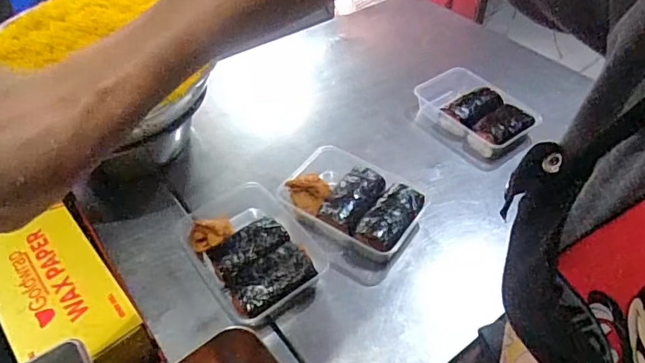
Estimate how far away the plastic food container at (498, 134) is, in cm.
79.1
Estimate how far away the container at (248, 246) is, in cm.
61.2
